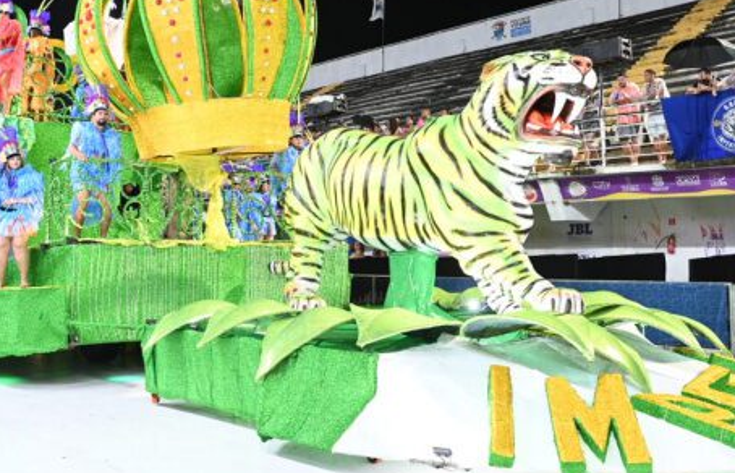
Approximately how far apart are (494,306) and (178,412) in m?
2.44

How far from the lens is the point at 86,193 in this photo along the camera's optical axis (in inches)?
310

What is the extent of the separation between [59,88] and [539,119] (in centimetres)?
654

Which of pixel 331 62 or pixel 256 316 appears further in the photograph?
pixel 331 62

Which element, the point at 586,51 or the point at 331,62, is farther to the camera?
the point at 331,62

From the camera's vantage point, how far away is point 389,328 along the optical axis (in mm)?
4317

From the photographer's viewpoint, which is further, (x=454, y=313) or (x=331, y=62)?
(x=331, y=62)

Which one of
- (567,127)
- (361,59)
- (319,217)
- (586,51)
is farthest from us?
(361,59)

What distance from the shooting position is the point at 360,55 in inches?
991

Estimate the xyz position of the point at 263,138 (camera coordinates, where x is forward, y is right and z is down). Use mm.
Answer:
(6542, -773, -724)

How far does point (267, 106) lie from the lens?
21.4 feet

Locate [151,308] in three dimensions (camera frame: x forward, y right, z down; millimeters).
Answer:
(7244, -1759, 585)

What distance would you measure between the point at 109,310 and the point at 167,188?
149 cm

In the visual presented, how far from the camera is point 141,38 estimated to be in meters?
6.83

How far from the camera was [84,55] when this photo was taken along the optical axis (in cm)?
695

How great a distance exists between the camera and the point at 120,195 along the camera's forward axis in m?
8.43

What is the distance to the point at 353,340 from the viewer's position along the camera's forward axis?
4777 millimetres

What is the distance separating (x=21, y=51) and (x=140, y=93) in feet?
6.96

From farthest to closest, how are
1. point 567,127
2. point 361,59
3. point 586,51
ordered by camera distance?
point 361,59, point 586,51, point 567,127

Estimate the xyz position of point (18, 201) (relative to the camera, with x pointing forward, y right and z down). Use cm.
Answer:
(711, -282, -28)

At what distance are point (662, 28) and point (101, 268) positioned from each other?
525 inches

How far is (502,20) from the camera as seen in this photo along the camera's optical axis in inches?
836

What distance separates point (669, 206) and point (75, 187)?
8.87 metres
